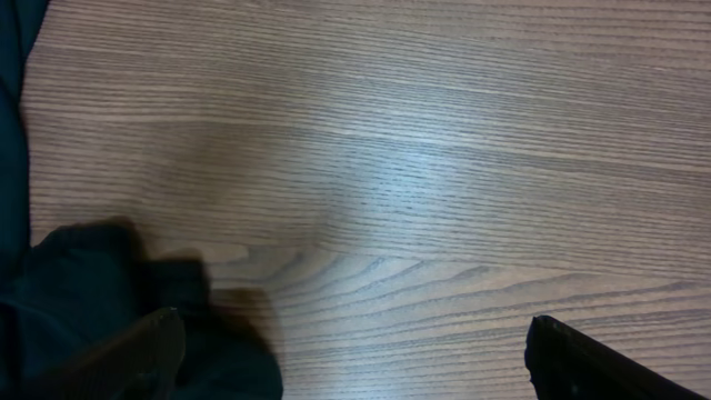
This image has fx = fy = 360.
What's the lateral misalignment of the cloth at 80,283 relative to the jaws, in mm? A rough figure will do. Answer: Left 174 mm
How far in the gripper's pointing direction does the cloth at 80,283 lie beyond the fingertips, in mm? A rough figure will do. Answer: Around 108 mm
